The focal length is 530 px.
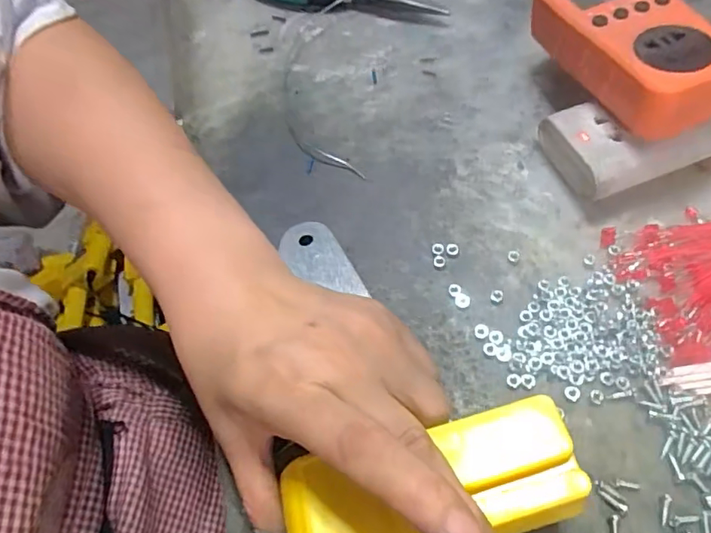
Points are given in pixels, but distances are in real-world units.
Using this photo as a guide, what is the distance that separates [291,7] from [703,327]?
0.358 metres

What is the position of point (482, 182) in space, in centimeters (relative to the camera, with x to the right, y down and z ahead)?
(7.9, -5.0, 32.4)

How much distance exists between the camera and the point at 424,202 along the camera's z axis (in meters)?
0.321

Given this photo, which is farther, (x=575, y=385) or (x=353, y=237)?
(x=353, y=237)

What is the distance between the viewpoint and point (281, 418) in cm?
17.7

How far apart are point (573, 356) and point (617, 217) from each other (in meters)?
0.094

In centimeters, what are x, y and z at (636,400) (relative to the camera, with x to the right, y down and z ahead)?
(13.7, 6.5, 23.7)

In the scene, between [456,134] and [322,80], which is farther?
[322,80]

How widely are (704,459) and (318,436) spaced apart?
7.15 inches

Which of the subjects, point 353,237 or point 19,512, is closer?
point 19,512

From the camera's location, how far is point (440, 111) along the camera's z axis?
0.361 meters

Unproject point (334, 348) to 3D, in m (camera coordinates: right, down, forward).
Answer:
(-0.007, 0.031, 0.195)

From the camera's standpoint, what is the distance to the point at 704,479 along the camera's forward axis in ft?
0.695

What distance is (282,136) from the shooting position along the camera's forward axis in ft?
1.183

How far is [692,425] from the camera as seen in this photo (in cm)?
22.4

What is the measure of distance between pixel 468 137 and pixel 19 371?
26.6 cm

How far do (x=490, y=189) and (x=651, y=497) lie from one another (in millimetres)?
191

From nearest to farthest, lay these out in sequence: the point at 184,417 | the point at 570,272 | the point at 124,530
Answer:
the point at 570,272 → the point at 124,530 → the point at 184,417

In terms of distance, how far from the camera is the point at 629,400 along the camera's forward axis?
238 millimetres

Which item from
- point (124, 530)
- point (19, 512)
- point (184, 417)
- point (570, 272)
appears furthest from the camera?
point (184, 417)

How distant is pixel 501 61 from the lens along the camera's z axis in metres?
0.378

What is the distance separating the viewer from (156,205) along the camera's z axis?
9.85 inches

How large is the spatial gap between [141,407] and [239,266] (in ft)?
0.621
